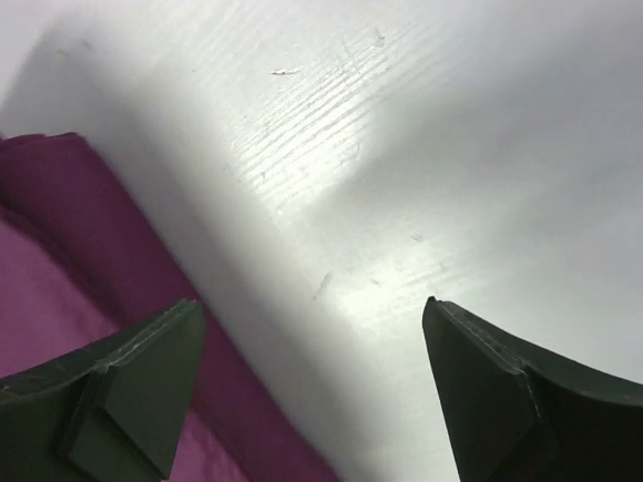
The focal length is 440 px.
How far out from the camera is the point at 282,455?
241 millimetres

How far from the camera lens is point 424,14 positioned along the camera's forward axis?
0.552ft

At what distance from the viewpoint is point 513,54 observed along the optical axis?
6.47 inches

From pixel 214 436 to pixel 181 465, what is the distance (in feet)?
0.07

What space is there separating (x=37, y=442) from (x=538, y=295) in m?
0.19

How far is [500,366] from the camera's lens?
90 mm

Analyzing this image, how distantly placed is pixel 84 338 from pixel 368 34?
0.17 meters

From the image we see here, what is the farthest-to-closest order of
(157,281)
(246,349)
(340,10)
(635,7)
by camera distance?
(246,349) → (157,281) → (340,10) → (635,7)

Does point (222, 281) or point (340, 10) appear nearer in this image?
point (340, 10)

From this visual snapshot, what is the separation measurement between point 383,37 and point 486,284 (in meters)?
0.12

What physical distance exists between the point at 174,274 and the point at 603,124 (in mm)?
204

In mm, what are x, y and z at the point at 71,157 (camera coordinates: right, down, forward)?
(-117, -39, 201)

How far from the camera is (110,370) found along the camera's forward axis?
0.08m

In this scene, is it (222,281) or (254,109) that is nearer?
(254,109)

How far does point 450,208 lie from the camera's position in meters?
0.19

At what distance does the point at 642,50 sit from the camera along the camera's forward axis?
15.3 cm

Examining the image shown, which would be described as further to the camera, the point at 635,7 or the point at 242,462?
the point at 242,462

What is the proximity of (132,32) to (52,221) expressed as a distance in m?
0.10

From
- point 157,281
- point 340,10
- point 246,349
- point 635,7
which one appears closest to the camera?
point 635,7

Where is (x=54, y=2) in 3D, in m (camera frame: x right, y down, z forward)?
(-0.134, -0.119, 0.216)

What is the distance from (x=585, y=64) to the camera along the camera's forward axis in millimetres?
159

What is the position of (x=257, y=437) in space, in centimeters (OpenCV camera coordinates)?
(-3.5, 10.7, 23.5)

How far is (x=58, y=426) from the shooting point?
6.7 cm
